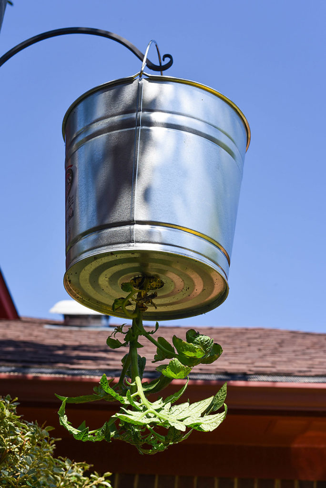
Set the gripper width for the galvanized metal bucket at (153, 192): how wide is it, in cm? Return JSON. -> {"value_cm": 26.0}
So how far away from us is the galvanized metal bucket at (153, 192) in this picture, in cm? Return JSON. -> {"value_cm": 122.9}
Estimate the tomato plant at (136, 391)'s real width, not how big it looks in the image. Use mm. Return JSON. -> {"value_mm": 240}
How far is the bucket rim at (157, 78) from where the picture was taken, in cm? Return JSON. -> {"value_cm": 128.9}
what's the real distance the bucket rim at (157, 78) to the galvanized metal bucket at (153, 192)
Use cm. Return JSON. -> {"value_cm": 18.9}
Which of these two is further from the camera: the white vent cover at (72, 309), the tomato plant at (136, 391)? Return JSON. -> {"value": "white vent cover"}
